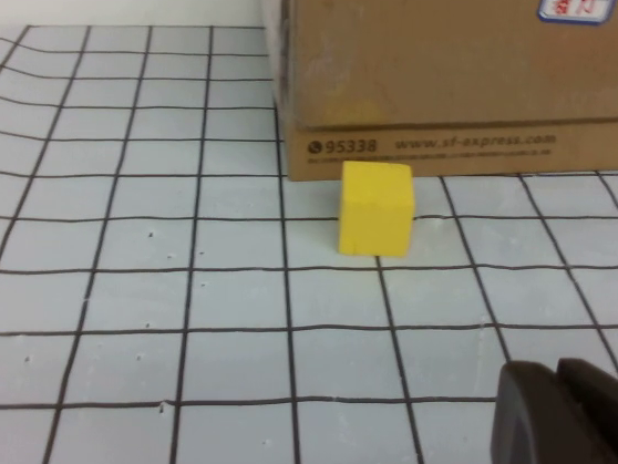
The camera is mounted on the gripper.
Roughly how far is the point at (547, 184) from the yellow cube at pixel (376, 206) in the actual scene? Answer in a sentence.
=> The direct distance between the point at (547, 184) and the yellow cube at pixel (376, 206) works out to 13.1 cm.
Depth of the yellow cube at pixel (376, 206) from the viewer? Answer in a sentence.
=> The distance from the camera to the yellow cube at pixel (376, 206) comes out to 33.7 cm.
Nearer to camera: the point at (512, 410), or the point at (563, 44)? Answer in a sentence.
=> Of the point at (512, 410) and the point at (563, 44), the lower depth value goes to the point at (512, 410).
how far away is the point at (122, 325) from the camera in this shot
Answer in a sentence.
=> Relative to the camera, the point at (122, 325) sits at a depth of 31.5 cm.
Is the camera closer to the point at (96, 55) than to the point at (323, 336)?
=> no
How far does the point at (96, 55) sit from the point at (512, 410)? Answer in a sentence.
=> The straight-line distance between the point at (512, 410) and the point at (96, 55) is 48.6 cm.
quick check: the point at (590, 455) or the point at (547, 184) closer to cam? Answer in a sentence.
=> In this photo, of the point at (590, 455) and the point at (547, 184), the one closer to the camera is the point at (590, 455).
Measure how far the point at (590, 455) and the point at (323, 336) are from each other. Answer in a sentence.
=> As the crow flies, the point at (590, 455) to the point at (323, 336) is 23.4 cm.
